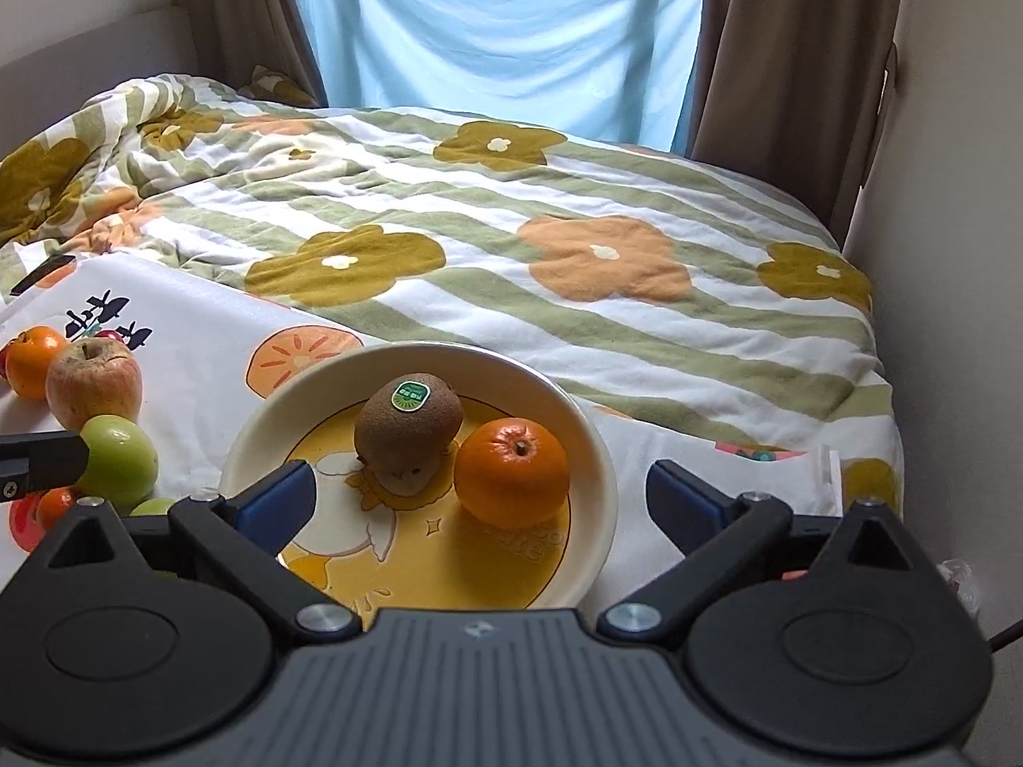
In this photo, the way the brown kiwi at (407, 424) must go, left or right, to reach the reddish apple at (93, 382) is left.
The horizontal direction the brown kiwi at (407, 424) must move in the image to reach the cream bowl at (600, 465) is right.
To reach the reddish apple at (93, 382), the orange at (512, 472) would have to move horizontally in the image, toward the left.
